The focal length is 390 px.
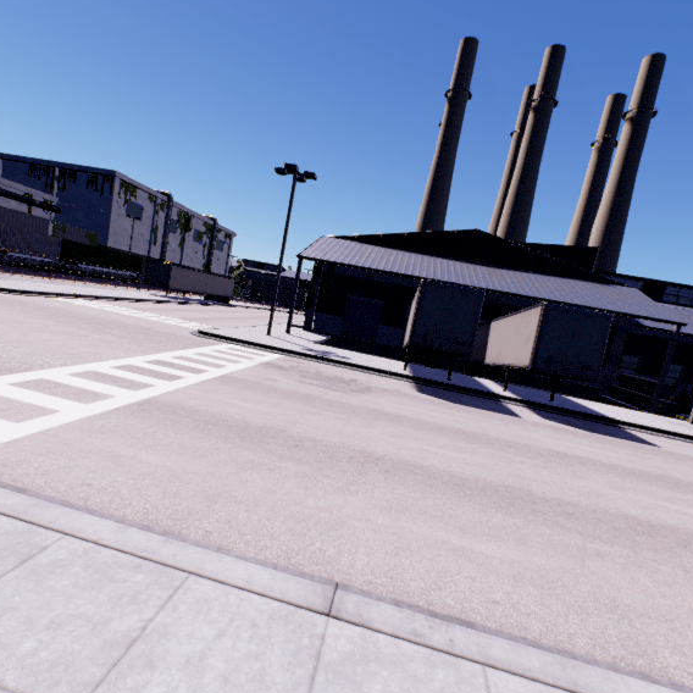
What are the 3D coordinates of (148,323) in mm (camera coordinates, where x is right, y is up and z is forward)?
(-10606, 1193, 20574)

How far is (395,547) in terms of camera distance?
4.84 meters

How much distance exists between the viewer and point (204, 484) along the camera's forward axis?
17.7 feet

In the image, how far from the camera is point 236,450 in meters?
6.74

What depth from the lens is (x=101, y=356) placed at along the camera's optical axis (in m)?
11.5

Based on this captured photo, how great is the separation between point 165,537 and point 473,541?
13.0ft

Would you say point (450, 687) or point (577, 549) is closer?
point (450, 687)

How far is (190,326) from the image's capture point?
2314 centimetres

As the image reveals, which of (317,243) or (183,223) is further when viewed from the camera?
(183,223)

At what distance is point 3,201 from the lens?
51373 mm

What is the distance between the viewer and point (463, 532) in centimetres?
554

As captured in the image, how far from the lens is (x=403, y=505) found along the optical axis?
19.6ft

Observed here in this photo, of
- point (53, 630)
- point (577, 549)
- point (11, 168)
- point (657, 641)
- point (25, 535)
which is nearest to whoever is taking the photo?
point (53, 630)

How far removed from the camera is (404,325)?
32.1m

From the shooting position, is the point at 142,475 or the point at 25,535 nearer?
the point at 25,535

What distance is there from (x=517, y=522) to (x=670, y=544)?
2697 mm

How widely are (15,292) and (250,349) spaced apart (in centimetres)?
1519

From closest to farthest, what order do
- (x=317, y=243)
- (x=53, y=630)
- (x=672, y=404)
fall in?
(x=53, y=630), (x=672, y=404), (x=317, y=243)

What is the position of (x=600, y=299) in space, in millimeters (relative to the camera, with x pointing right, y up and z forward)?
(16606, 3048, 26120)

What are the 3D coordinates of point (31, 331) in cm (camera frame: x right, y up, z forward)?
(-1081, 52, 1307)

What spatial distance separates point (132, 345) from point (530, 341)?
51.8 ft

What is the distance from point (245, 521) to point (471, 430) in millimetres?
8409

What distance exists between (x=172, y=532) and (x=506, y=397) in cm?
1664
